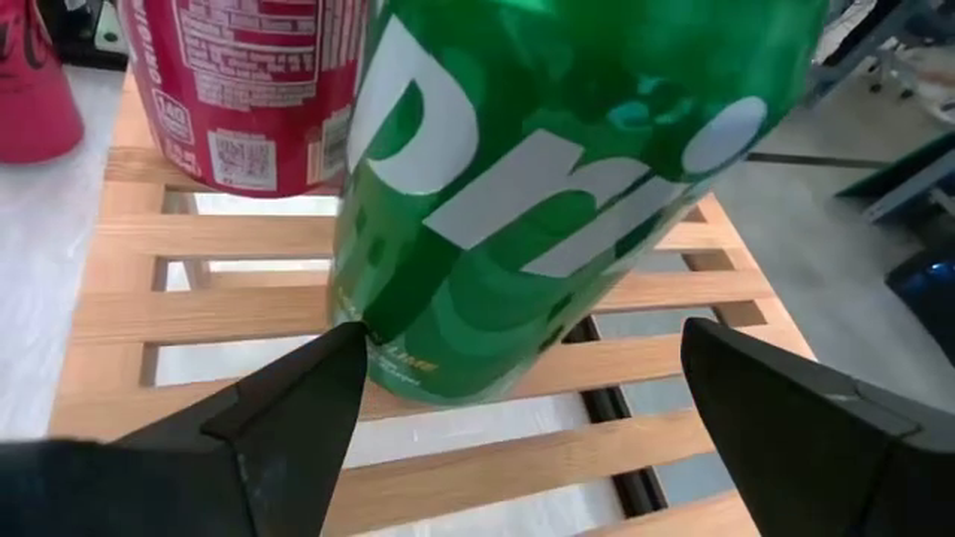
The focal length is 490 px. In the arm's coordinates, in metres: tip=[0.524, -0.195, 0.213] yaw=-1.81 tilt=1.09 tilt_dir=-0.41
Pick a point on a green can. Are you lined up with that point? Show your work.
Green can: at (567, 178)
Going straight down, the gripper lands at: (522, 350)
Offset right in the image ~ -0.014 m, after correcting for the viewing angle (in raw pixels, the point is right of the landing spot)
Offset up in the image ~ -0.005 m, after correcting for the viewing angle (in raw pixels, the point is above the landing spot)
Image right, in the arm's axes = (cos(yaw), sin(yaw)) = (cos(-1.81), sin(-1.81)) = (-0.237, -0.972)
Image up, in the arm's axes = (-sin(yaw), cos(yaw)) = (0.972, -0.237)
Move = offset right * image right + offset up * image up = -0.014 * (-0.237, -0.972) + (-0.005) * (0.972, -0.237) = (-0.002, 0.015) m
Goal = tip + move = (0.524, -0.195) + (-0.002, 0.015) = (0.522, -0.180) m
Distance to move = sqrt((-0.002)**2 + 0.015**2) = 0.015 m
Lined up (within 0.02 m)? 0.015 < 0.02, so yes
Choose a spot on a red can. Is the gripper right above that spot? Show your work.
Red can: at (245, 90)
Going straight down, the gripper lands at: (522, 350)
Offset right in the image ~ -0.073 m
Offset up in the image ~ 0.051 m
Image right, in the arm's axes = (cos(yaw), sin(yaw)) = (cos(-1.81), sin(-1.81)) = (-0.237, -0.972)
Image up, in the arm's axes = (-sin(yaw), cos(yaw)) = (0.972, -0.237)
Move = offset right * image right + offset up * image up = -0.073 * (-0.237, -0.972) + 0.051 * (0.972, -0.237) = (0.067, 0.059) m
Goal = tip + move = (0.524, -0.195) + (0.067, 0.059) = (0.591, -0.136) m
Distance to move = sqrt(0.067**2 + 0.059**2) = 0.089 m
Lined up (within 0.02 m)? 0.089 >= 0.02, so no
